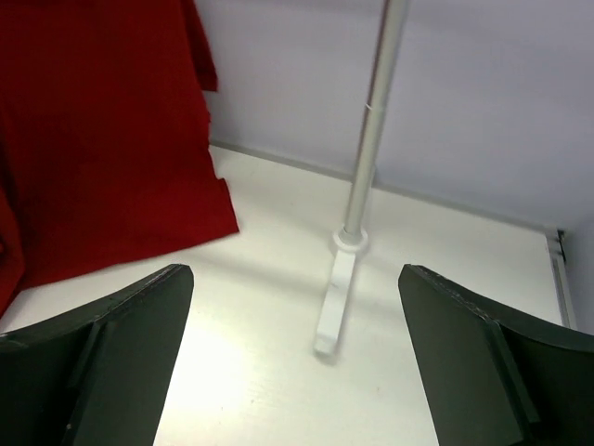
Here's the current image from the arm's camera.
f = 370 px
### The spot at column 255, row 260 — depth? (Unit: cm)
About 55.7 cm

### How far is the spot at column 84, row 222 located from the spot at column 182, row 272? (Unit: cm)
About 48.3 cm

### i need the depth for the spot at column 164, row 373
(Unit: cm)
About 12.2 cm

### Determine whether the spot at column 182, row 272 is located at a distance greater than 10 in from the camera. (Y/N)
N

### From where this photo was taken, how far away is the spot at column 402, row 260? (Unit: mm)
About 577 mm

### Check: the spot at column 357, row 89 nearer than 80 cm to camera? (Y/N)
Y

